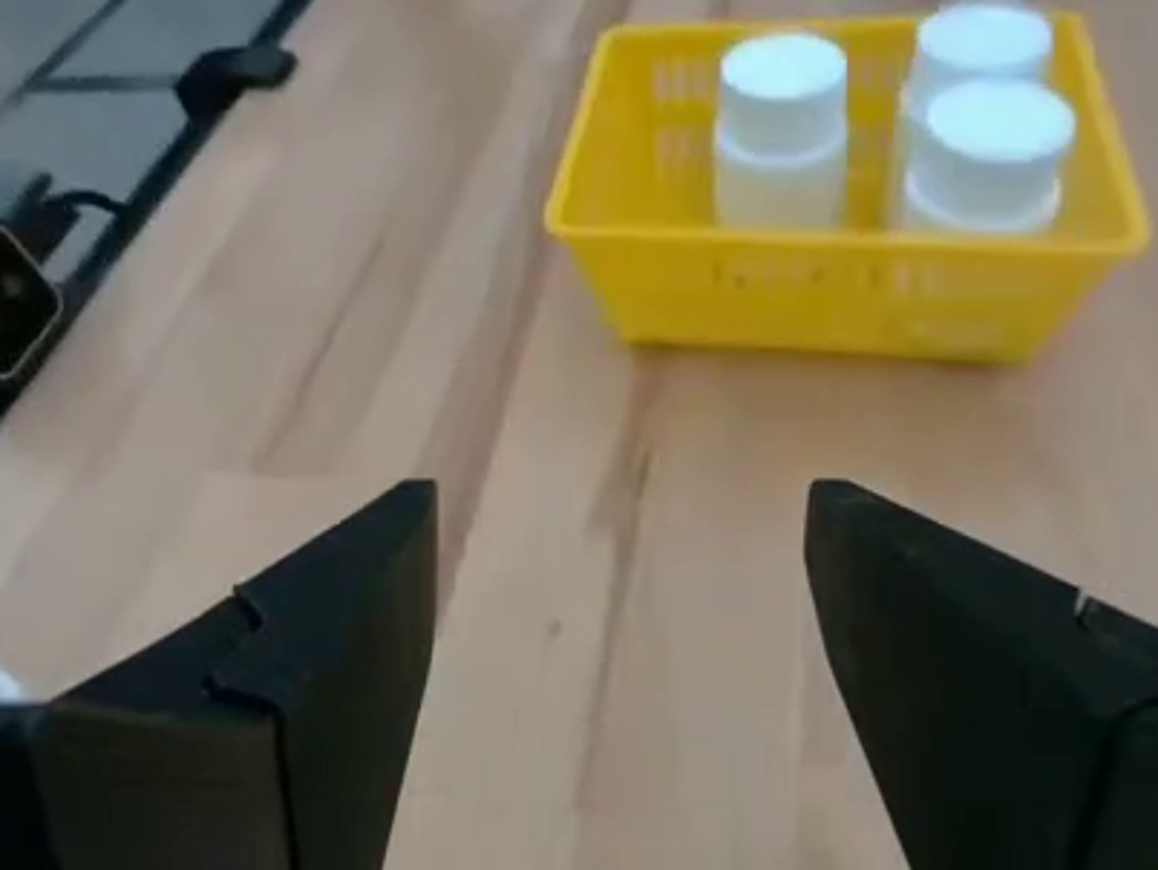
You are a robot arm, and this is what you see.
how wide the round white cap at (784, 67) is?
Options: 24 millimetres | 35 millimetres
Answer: 35 millimetres
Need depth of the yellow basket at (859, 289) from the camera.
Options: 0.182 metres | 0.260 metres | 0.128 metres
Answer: 0.260 metres
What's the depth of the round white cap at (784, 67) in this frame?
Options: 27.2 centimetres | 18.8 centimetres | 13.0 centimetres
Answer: 27.2 centimetres
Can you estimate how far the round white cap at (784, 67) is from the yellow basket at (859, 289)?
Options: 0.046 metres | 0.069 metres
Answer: 0.069 metres
